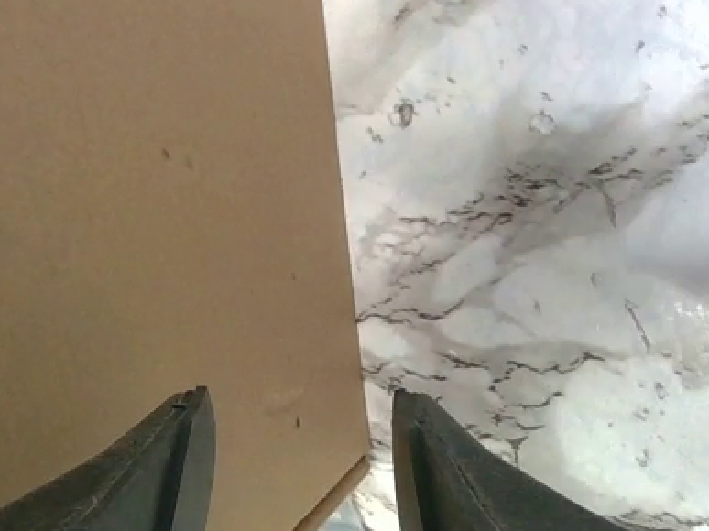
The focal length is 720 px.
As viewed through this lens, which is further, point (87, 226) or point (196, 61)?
point (196, 61)

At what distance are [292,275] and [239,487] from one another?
0.062m

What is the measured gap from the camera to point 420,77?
0.195 metres

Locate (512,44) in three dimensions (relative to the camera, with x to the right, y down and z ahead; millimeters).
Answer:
(37, -52, 175)

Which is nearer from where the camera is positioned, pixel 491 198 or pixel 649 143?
pixel 649 143

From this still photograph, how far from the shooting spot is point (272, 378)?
204mm

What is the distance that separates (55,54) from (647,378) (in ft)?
0.496

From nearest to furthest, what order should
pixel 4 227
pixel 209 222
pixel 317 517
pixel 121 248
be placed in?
pixel 4 227 → pixel 121 248 → pixel 209 222 → pixel 317 517

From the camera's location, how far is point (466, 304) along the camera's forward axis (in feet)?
0.677

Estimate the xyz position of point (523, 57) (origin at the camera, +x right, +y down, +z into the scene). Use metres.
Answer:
(0.040, -0.049, 0.174)

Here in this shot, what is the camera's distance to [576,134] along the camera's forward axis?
0.171m

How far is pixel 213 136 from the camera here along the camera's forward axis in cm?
17.8

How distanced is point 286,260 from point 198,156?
4.4 cm

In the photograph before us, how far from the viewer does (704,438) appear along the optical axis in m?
0.170

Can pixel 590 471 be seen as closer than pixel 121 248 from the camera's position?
No

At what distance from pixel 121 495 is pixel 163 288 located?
0.084m

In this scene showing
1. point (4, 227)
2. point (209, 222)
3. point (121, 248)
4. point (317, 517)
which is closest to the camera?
point (4, 227)

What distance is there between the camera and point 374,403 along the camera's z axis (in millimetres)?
246

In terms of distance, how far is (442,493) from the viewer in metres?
0.092

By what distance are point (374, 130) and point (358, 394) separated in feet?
0.292

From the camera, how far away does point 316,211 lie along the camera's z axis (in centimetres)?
21.6

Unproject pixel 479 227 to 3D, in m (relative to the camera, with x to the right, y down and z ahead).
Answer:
(0.033, -0.010, 0.196)

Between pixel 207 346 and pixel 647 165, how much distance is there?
0.112 metres
